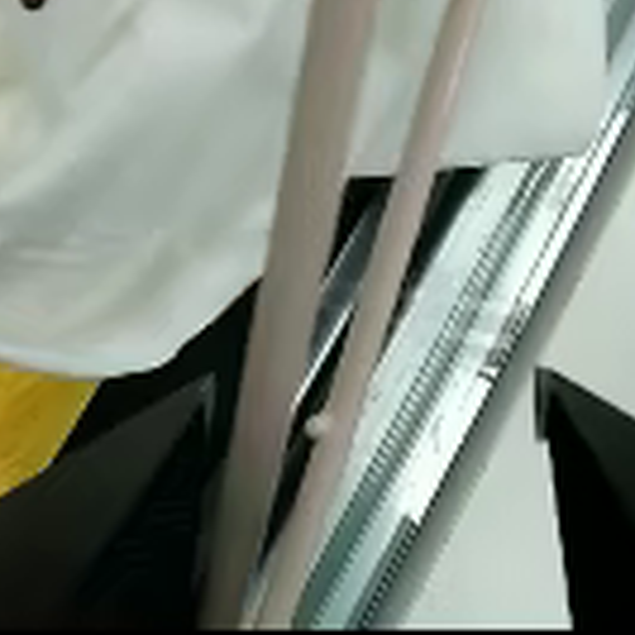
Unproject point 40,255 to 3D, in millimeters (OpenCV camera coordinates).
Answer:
(-61, -14, 254)

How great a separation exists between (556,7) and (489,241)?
0.238 ft

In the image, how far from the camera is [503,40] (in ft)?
1.084

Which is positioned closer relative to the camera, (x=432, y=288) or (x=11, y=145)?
(x=11, y=145)

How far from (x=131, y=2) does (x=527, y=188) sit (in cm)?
15.3

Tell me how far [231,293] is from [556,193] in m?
0.125

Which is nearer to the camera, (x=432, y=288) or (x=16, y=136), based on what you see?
(x=16, y=136)

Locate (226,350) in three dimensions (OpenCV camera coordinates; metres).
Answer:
(-0.025, 0.009, 0.320)

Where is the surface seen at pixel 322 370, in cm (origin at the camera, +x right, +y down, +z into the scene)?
(0.1, 1.5, 33.2)

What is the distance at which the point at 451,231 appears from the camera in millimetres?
344

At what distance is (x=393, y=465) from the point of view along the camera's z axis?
0.339 metres

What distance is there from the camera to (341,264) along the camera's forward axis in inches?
13.04

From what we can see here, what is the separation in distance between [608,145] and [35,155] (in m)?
0.194

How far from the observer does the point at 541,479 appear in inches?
13.85

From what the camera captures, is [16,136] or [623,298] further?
[623,298]

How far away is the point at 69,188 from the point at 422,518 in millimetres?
153

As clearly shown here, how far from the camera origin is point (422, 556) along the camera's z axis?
340 millimetres

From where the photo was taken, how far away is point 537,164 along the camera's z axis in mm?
354

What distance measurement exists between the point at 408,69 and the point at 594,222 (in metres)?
0.081

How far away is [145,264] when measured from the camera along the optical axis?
10.63 inches

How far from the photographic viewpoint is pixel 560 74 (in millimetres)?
333
